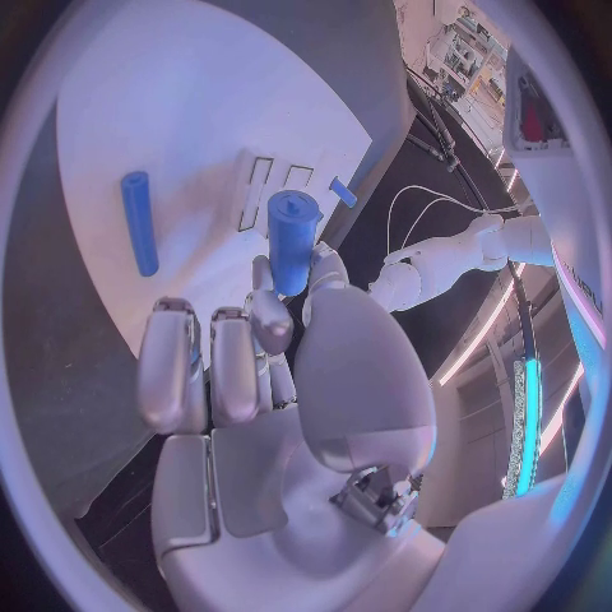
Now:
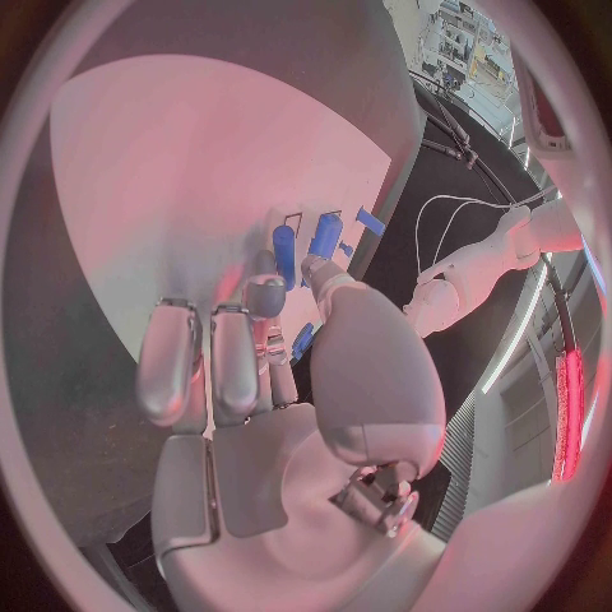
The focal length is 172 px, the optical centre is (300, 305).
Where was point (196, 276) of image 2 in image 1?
[168, 199]
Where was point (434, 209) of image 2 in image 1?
[408, 197]
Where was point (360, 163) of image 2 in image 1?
[338, 133]
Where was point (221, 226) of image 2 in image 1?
[196, 155]
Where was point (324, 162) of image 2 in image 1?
[302, 120]
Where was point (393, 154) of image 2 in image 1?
[375, 137]
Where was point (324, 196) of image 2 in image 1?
[299, 154]
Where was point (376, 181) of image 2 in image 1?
[354, 156]
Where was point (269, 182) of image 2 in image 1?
[246, 125]
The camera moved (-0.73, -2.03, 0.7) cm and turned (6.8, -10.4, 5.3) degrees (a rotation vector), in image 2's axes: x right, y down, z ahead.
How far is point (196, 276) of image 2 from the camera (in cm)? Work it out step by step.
Same point in image 1: (168, 199)
Lens distortion: too large to triangulate
Depth by eye ≈ 9.2 cm
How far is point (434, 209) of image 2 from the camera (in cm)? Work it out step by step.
Same point in image 1: (408, 197)
Lens distortion: too large to triangulate
Depth by eye ≈ 50.6 cm
